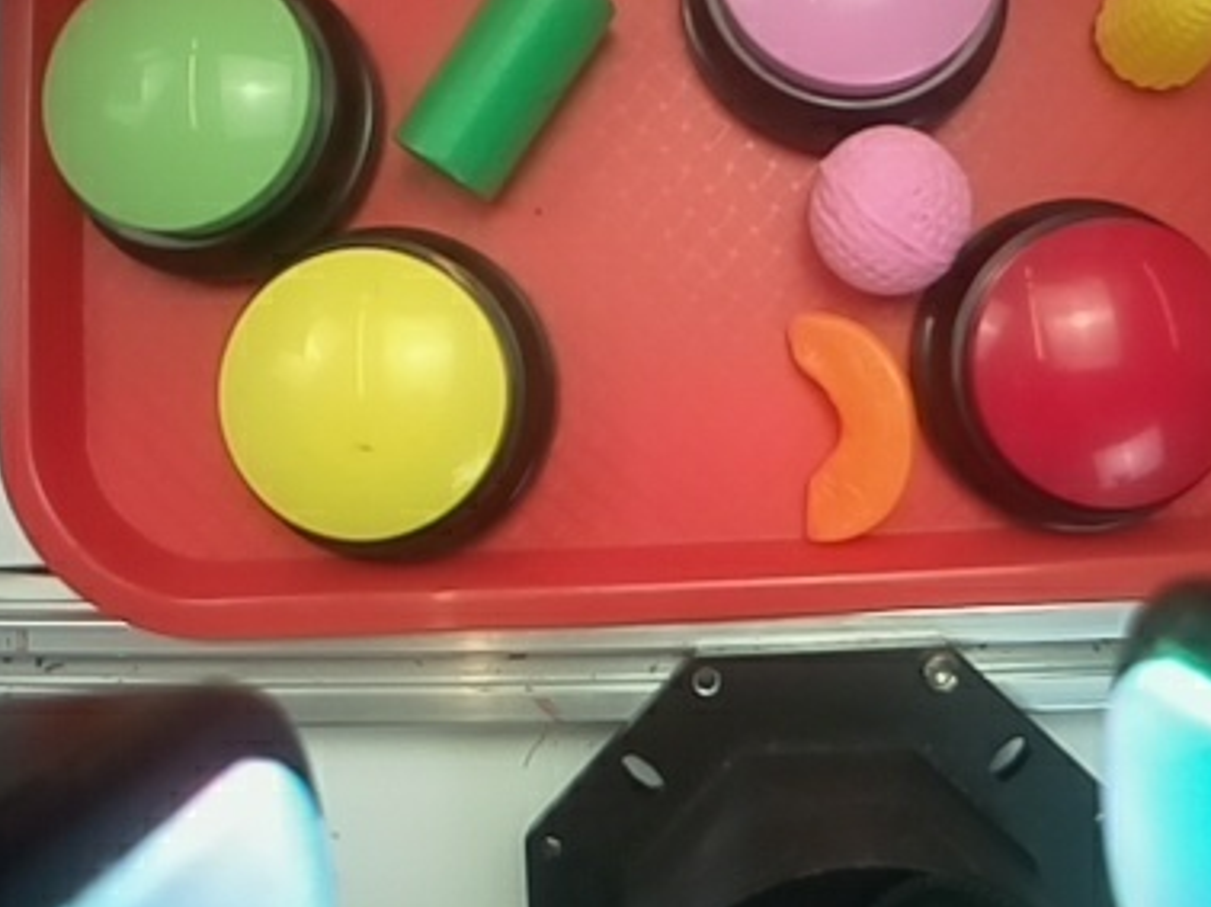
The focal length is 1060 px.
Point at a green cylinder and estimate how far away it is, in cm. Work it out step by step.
Pixel: (501, 65)
Endpoints: (462, 39), (560, 105)
Size in pixels = √((560 − 462)² + (105 − 39)²) = 118 px
Actual size ≈ 3.0 cm
Depth = focal length × actual size / size in pixels = 1060 × 3.0 / 118 = 26.9 cm
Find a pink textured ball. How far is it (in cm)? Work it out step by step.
Pixel: (885, 206)
Endpoints: (830, 270), (948, 152)
Size in pixels = √((948 − 830)² + (270 − 152)²) = 167 px
Actual size ≈ 4.1 cm
Depth = focal length × actual size / size in pixels = 1060 × 4.1 / 167 = 26.0 cm
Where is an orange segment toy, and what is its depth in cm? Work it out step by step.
Pixel: (860, 431)
Endpoints: (847, 319), (866, 533)
Size in pixels = √((866 − 847)² + (533 − 319)²) = 215 px
Actual size ≈ 5.7 cm
Depth = focal length × actual size / size in pixels = 1060 × 5.7 / 215 = 28.1 cm
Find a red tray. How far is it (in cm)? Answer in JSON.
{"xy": [690, 549], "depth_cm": 28.5}
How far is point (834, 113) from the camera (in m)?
0.274
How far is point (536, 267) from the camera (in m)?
0.289
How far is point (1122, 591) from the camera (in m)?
0.281
